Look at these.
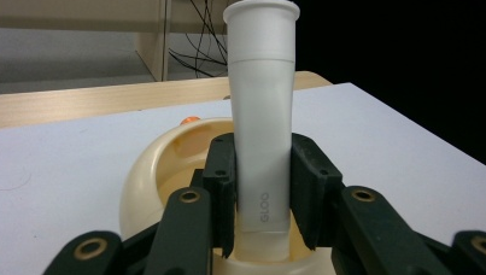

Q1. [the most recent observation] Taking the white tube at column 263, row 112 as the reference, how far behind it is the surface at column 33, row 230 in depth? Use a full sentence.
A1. The surface at column 33, row 230 is more remote from the camera than the white tube at column 263, row 112 by 91 mm.

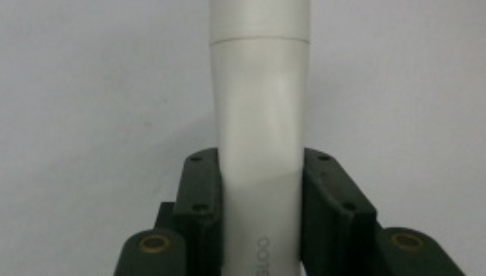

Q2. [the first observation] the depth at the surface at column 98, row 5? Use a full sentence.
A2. The estimated depth of the surface at column 98, row 5 from the camera is 1398 mm.

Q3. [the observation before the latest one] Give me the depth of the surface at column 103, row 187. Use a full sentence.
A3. The distance between the camera and the surface at column 103, row 187 comes out to 214 mm.

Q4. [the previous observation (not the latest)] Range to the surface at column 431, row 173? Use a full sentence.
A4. The estimated depth of the surface at column 431, row 173 from the camera is 329 mm.

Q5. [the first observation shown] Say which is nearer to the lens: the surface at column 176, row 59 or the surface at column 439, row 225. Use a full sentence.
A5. Measured from the camera, the closer of the surface at column 176, row 59 and the surface at column 439, row 225 is the surface at column 439, row 225.

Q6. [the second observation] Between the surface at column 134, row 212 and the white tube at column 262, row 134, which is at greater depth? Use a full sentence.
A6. Between the surface at column 134, row 212 and the white tube at column 262, row 134, the greater distance from the camera belongs to the surface at column 134, row 212.

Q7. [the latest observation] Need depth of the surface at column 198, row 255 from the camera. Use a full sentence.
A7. Relative to the camera, the surface at column 198, row 255 sits at a depth of 71 mm.

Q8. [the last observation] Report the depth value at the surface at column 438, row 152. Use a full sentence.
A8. Relative to the camera, the surface at column 438, row 152 sits at a depth of 165 mm.

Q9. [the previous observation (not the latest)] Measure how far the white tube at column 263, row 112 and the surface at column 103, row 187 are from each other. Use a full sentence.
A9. Taking depth into account, the white tube at column 263, row 112 and the surface at column 103, row 187 are 185 mm apart.

